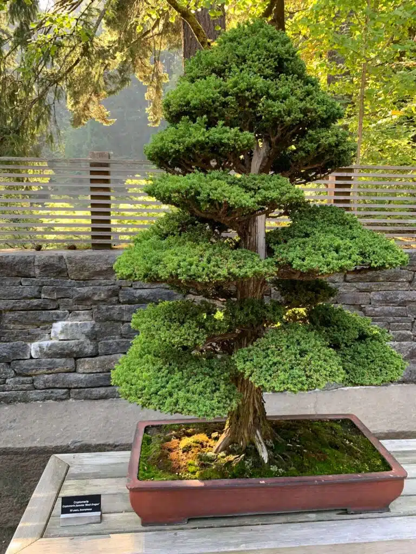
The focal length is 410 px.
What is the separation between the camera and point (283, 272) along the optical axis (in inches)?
55.2

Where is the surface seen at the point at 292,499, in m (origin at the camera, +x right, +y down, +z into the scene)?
(0.28, 0.73, 1.33)

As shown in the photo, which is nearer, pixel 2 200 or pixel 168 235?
pixel 168 235

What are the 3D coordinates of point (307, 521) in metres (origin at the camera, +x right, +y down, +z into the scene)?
(0.32, 0.79, 1.32)

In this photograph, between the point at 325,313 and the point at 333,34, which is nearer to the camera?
the point at 325,313

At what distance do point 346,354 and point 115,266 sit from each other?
0.86 m

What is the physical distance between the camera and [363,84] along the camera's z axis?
346 centimetres

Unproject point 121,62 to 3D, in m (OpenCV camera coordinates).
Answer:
(-0.92, -2.28, 4.30)

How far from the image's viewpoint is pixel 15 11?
333 centimetres

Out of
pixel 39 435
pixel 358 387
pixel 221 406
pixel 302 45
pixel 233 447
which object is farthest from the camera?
pixel 302 45

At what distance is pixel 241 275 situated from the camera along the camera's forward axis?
47.1 inches

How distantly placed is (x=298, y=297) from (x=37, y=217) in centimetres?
216

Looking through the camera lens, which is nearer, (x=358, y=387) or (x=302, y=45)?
(x=358, y=387)

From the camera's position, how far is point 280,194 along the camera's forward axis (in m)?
1.21

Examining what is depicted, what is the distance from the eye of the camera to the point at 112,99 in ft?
57.0

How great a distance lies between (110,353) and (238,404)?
1.79 m

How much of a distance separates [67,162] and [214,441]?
2.28 meters

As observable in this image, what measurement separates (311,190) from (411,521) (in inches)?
93.8

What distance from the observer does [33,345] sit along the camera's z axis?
2908 mm

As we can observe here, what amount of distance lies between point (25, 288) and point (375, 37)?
369cm

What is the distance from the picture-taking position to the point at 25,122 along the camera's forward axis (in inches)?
136

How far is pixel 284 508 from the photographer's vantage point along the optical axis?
1.35 meters

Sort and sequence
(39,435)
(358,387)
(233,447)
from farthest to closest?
(358,387), (39,435), (233,447)
